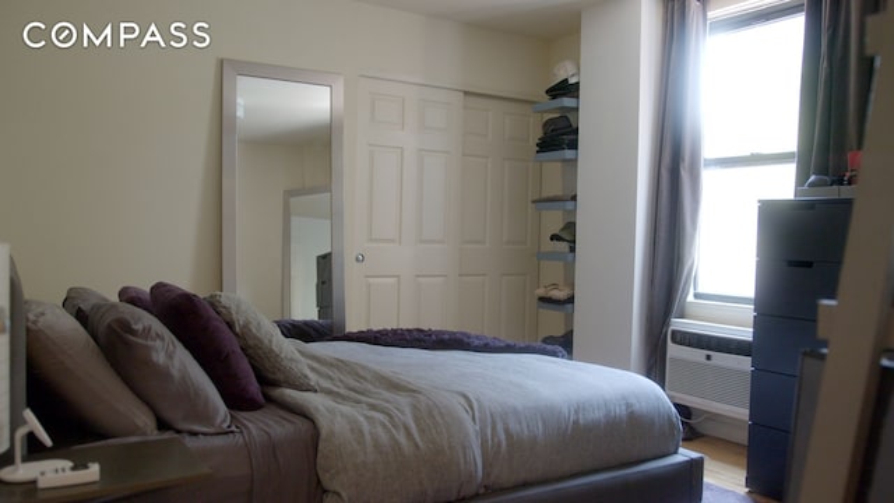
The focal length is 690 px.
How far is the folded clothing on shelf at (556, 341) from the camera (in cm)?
473.0
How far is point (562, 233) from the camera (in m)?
4.70
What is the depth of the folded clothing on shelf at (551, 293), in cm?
471.5
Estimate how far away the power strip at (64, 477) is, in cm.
121.3
